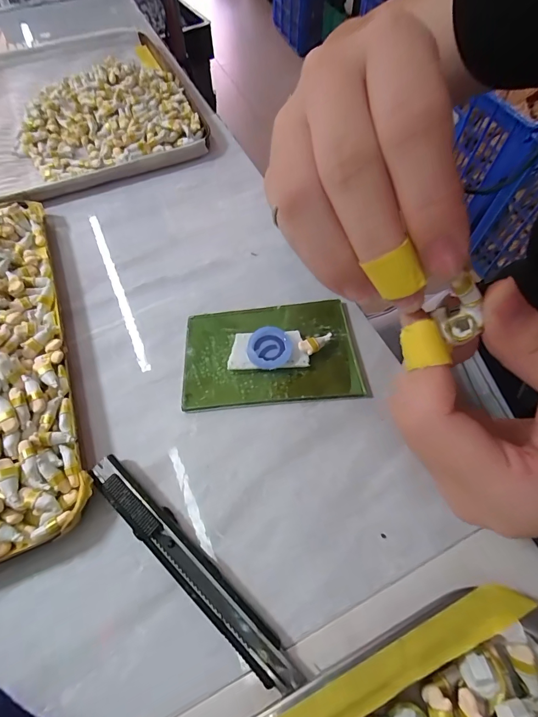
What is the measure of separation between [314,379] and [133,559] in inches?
5.19

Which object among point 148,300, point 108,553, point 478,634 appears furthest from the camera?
point 148,300

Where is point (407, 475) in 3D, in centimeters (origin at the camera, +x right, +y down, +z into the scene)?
(7.3, 6.2, 18.8)

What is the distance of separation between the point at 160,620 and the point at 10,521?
83mm

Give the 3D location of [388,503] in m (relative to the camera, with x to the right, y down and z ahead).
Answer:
(0.061, 0.074, 0.181)

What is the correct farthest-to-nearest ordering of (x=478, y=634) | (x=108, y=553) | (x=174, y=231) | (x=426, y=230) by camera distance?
(x=174, y=231), (x=108, y=553), (x=478, y=634), (x=426, y=230)

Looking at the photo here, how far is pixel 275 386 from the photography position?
0.680 ft

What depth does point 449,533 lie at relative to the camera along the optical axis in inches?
6.89

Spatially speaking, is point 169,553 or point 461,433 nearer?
point 461,433

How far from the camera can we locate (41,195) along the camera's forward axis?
27.8cm

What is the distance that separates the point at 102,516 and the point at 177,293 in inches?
5.59

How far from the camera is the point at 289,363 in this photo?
0.21 metres

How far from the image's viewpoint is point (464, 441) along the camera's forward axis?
0.11m

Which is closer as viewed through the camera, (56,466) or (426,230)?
(426,230)

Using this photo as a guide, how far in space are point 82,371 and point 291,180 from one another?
17.3 centimetres

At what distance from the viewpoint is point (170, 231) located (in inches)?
10.75

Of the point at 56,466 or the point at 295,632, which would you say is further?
the point at 56,466

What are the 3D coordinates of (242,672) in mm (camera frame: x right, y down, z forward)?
(-11, 132, 150)

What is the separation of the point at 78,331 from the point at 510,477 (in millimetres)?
236

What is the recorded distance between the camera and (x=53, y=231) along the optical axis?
270 mm

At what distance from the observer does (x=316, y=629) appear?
0.516 feet

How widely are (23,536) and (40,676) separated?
5.6 cm

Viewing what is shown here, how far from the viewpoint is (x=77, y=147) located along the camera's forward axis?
31.0cm
